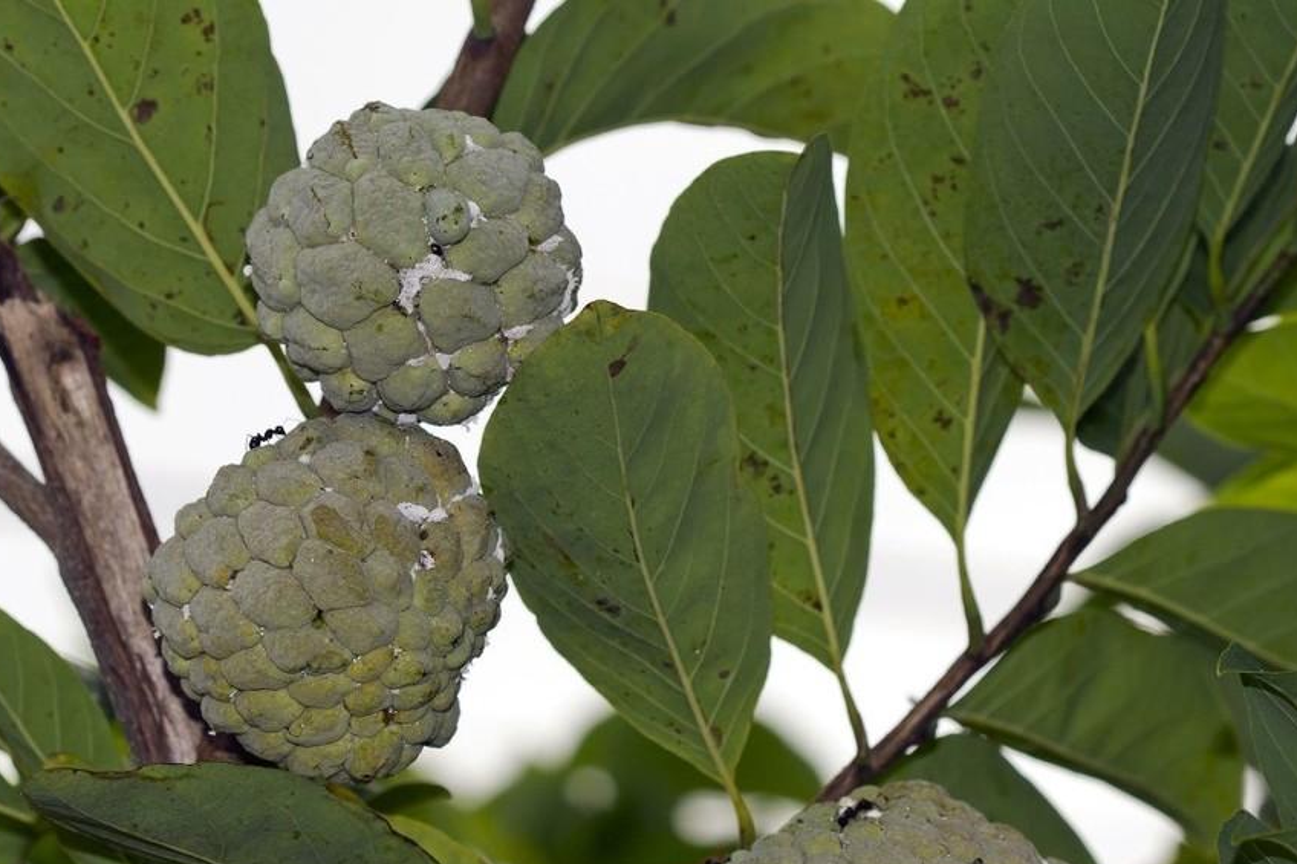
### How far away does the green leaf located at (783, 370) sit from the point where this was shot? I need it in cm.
60.8 centimetres.

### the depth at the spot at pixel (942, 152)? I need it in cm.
61.5 centimetres.

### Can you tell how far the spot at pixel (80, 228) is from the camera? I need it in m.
0.595 metres.

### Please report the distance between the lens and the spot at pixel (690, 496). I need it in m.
0.561 metres.

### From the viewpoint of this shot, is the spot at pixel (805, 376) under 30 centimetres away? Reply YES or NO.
NO.

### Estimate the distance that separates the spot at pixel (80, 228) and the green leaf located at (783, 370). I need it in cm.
14.2 centimetres.

